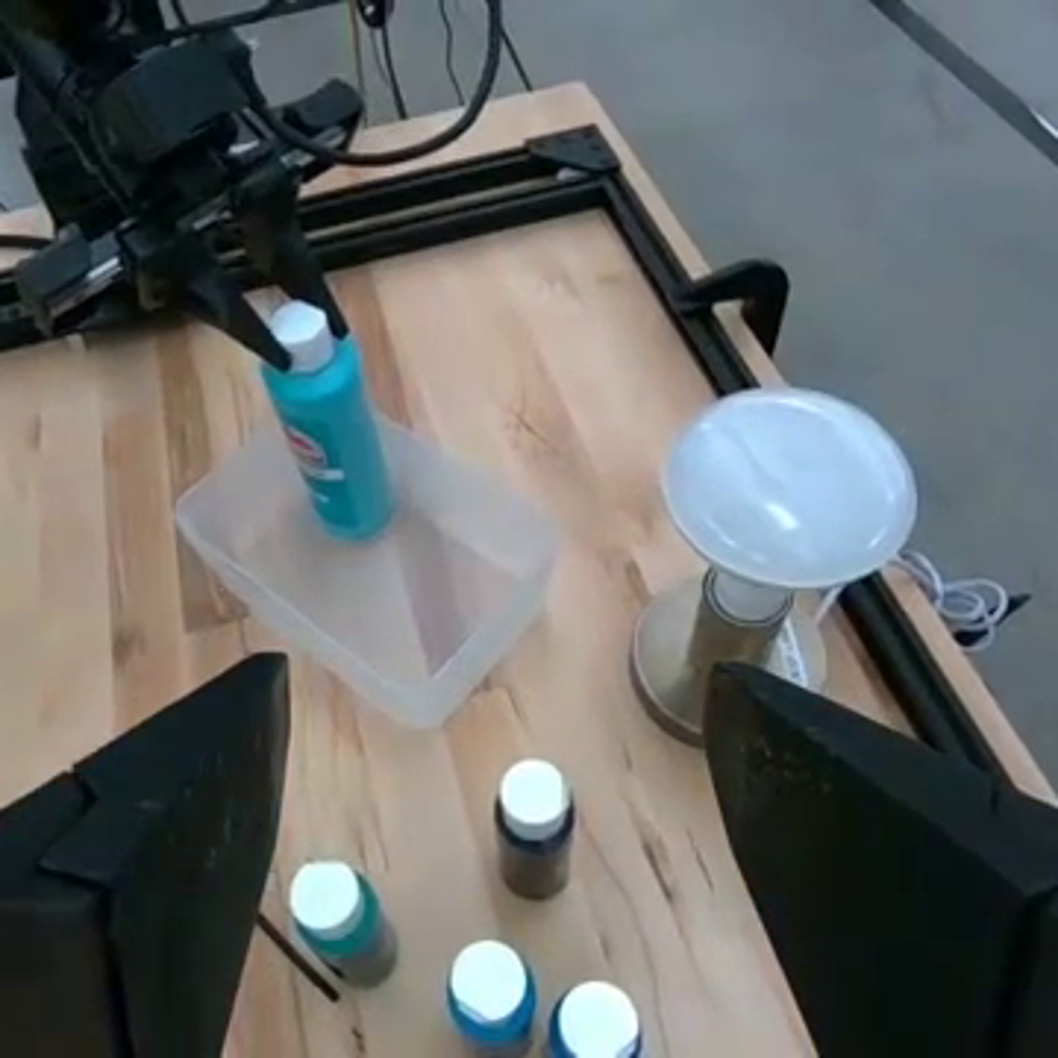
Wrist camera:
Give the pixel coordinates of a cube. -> not found
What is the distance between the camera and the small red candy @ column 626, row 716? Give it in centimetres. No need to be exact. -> small red candy not visible
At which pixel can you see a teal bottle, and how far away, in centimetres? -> column 324, row 436, 48 centimeters
